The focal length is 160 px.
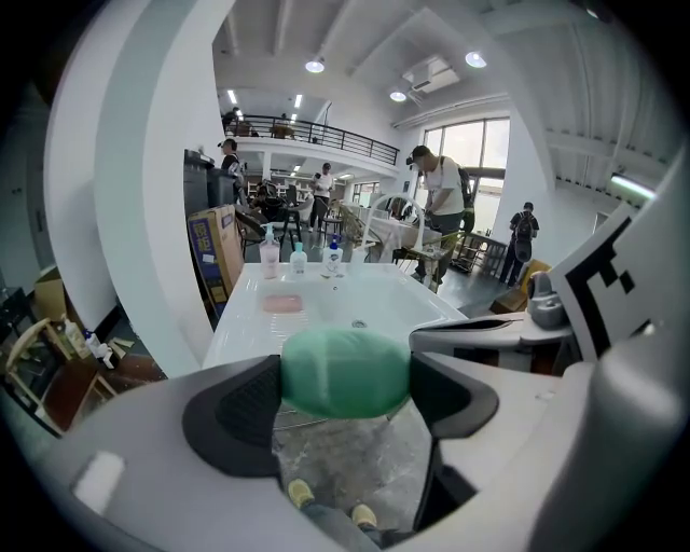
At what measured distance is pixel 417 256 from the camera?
1.59m

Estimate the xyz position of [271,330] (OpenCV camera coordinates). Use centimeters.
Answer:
(-20.2, 14.7, 40.2)

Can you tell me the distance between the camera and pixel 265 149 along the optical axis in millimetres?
4165

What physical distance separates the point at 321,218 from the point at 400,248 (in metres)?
2.17

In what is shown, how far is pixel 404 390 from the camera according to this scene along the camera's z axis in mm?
76

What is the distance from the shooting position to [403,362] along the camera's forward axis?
8.0 cm

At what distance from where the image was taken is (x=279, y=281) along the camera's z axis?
22.21 inches

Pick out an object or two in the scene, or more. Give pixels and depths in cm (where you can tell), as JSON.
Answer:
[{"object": "pink bar", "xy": [284, 305], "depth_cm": 49.3}, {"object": "white column", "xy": [162, 183]}]

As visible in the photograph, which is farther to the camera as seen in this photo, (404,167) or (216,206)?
(404,167)

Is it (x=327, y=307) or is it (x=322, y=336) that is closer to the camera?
(x=322, y=336)

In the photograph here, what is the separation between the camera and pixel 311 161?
5.02m

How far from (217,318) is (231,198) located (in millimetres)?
1438

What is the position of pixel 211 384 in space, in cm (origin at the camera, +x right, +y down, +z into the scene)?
(-4.8, 3.9, 4.2)

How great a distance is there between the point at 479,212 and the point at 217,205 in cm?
556.6

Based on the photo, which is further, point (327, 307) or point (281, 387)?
point (327, 307)

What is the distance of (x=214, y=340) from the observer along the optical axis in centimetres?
26.3

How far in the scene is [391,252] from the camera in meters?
1.48

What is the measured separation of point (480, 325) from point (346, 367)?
0.12 meters
